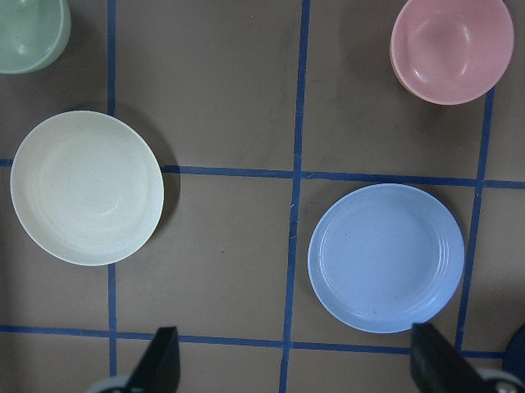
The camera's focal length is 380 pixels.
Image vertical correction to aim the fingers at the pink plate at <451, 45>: up
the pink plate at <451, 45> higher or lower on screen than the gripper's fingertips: higher
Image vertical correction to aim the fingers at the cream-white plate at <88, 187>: up
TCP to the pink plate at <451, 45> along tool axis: 327 mm
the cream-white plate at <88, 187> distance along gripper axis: 342 mm
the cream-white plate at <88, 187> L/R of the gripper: left
